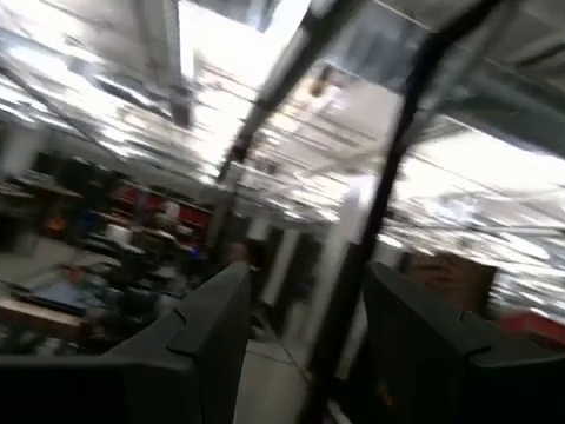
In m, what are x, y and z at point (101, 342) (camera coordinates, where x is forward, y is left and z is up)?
(1.635, 0.788, -0.567)

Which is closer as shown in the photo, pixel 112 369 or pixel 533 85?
pixel 112 369

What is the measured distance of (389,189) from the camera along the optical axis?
752 mm

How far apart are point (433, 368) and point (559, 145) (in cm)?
352.6

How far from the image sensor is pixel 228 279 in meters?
0.09

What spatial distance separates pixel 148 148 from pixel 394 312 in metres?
5.92

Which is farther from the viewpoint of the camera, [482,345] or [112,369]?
[482,345]

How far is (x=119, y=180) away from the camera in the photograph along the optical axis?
557.5 cm

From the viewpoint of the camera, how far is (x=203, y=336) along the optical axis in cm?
6.4

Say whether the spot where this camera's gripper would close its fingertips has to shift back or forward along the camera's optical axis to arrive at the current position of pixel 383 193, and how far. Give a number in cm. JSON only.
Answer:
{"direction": "forward", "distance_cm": 64.1}

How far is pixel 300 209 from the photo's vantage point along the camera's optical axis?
563.3 centimetres

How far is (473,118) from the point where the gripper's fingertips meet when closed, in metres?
3.28

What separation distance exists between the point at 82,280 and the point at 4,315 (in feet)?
2.03

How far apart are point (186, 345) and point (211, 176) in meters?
5.66

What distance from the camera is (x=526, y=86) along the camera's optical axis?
271.8cm

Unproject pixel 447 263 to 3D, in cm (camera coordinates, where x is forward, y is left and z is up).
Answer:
(288.2, -124.5, -38.6)

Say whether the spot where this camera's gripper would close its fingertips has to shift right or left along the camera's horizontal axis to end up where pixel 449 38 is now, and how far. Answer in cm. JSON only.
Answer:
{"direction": "right", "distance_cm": 30.4}

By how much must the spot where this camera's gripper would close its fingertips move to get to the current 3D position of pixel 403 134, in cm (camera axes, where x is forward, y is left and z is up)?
(64.2, -22.8, 17.1)

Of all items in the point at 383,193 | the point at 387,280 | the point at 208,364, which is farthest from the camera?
the point at 383,193

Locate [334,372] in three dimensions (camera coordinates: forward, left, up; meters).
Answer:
(0.717, -0.098, -0.303)

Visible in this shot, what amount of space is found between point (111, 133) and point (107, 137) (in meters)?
0.07

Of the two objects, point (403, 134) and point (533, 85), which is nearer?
point (403, 134)

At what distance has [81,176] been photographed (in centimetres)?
552.2

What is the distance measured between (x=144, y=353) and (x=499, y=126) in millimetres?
3388

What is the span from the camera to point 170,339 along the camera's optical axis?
2.47 inches

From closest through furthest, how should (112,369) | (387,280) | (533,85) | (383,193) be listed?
1. (112,369)
2. (387,280)
3. (383,193)
4. (533,85)

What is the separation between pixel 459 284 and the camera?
2688mm
